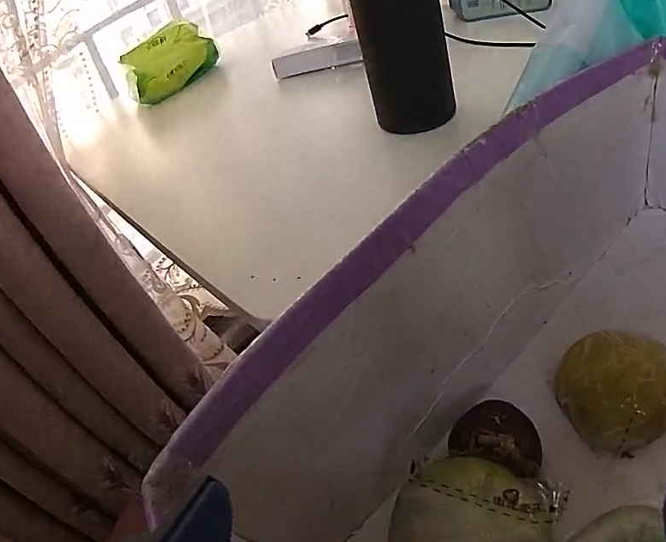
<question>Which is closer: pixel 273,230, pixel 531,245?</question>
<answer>pixel 531,245</answer>
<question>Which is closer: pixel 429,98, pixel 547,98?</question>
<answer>pixel 547,98</answer>
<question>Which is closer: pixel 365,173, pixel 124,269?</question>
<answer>pixel 365,173</answer>
